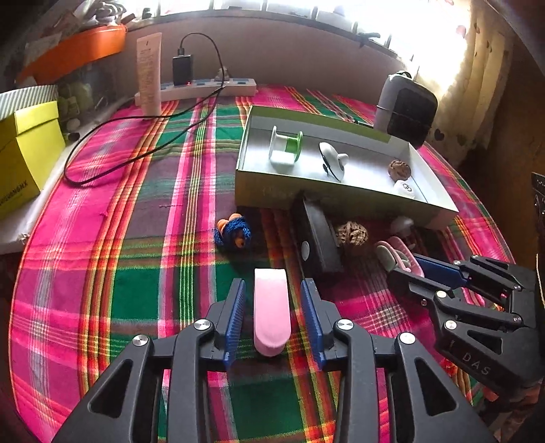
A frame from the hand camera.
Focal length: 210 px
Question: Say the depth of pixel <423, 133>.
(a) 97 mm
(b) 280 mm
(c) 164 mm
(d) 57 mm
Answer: b

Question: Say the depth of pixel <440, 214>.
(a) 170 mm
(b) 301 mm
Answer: a

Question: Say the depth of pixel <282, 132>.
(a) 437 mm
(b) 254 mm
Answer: b

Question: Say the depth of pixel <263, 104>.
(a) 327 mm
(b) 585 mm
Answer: a

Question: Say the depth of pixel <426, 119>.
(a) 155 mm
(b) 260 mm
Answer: b

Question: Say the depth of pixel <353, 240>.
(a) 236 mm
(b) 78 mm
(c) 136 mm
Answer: c

